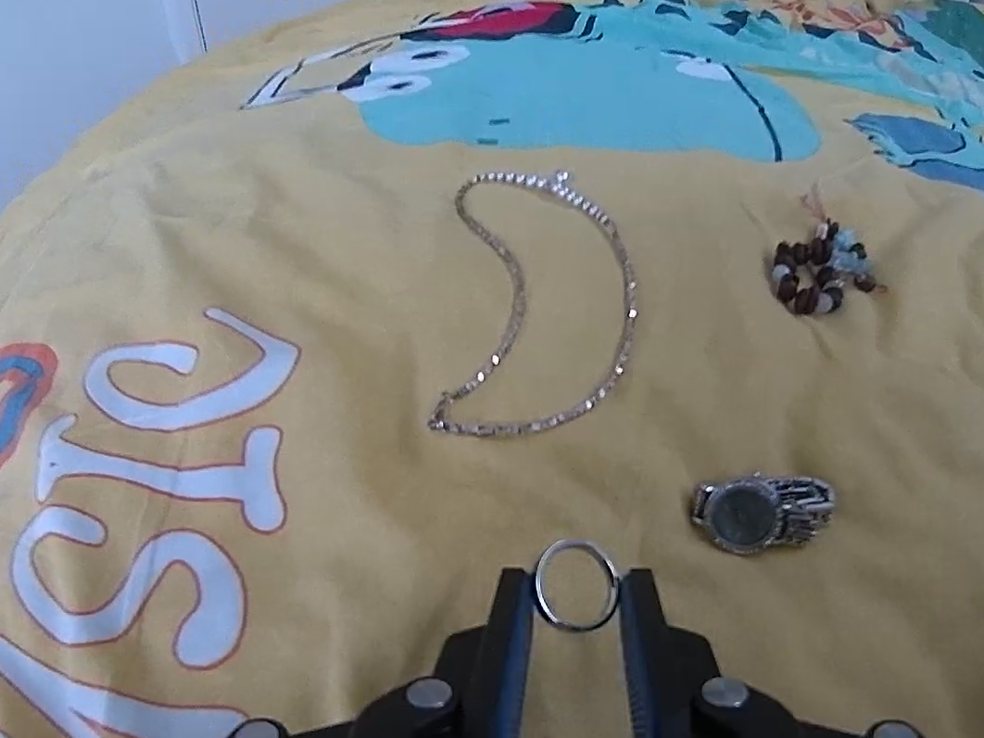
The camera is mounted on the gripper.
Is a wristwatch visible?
Yes
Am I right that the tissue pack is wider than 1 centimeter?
Not in frame
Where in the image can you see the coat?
Not in the image
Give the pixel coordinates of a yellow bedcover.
(308, 258)
